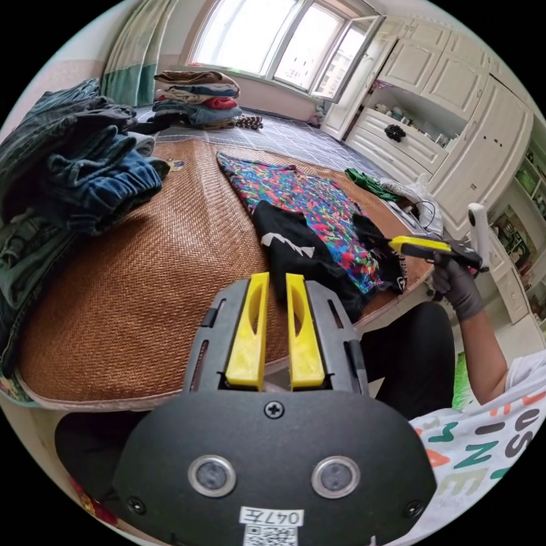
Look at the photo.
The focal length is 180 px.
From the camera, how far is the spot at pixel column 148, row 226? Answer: 0.288 metres.
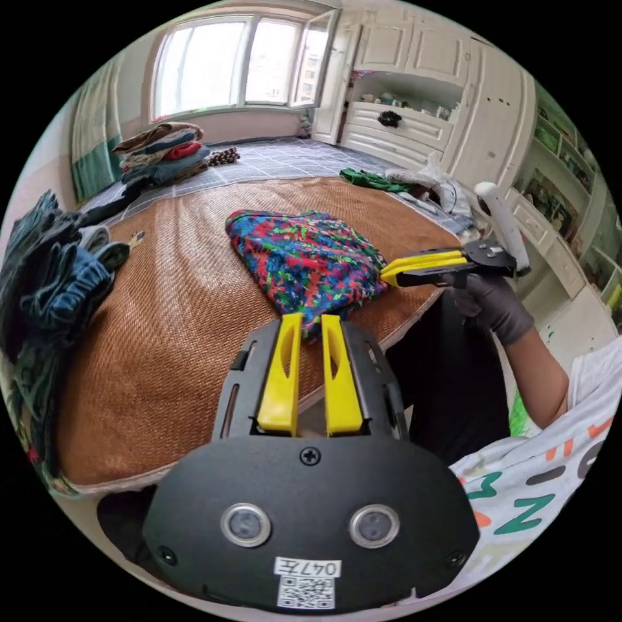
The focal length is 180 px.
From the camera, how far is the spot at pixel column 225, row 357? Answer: 0.251 metres.
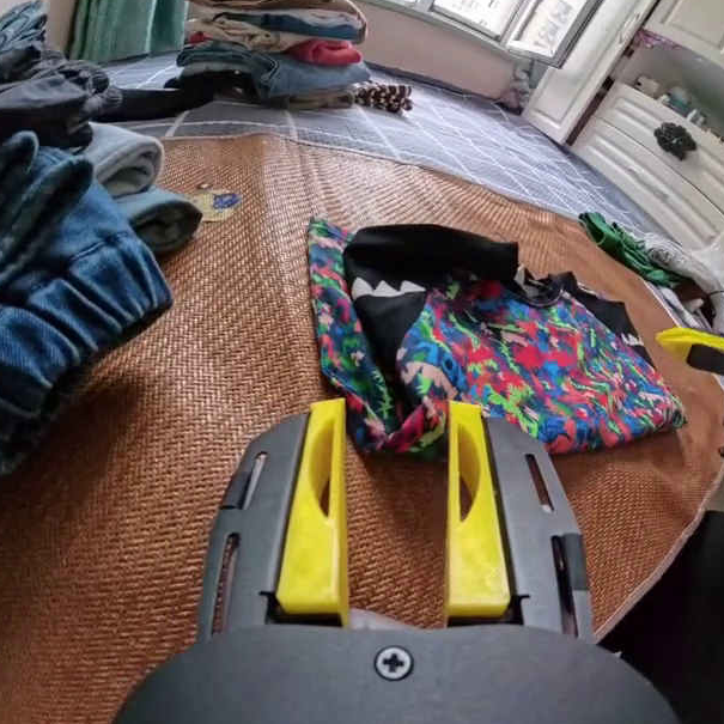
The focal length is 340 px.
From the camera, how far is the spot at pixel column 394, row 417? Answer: 0.278 metres.
